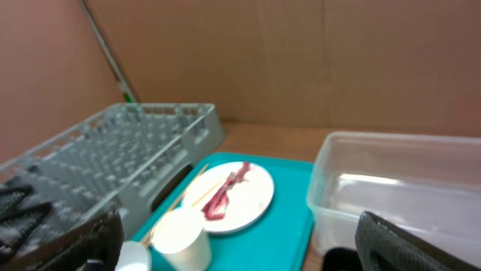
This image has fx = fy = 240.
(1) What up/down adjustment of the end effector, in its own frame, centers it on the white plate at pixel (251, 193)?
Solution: 24.3 centimeters down
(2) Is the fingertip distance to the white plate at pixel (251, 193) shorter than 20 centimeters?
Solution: no
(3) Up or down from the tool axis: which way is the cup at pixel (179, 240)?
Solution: down
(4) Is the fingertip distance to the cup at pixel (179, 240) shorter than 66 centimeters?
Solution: yes
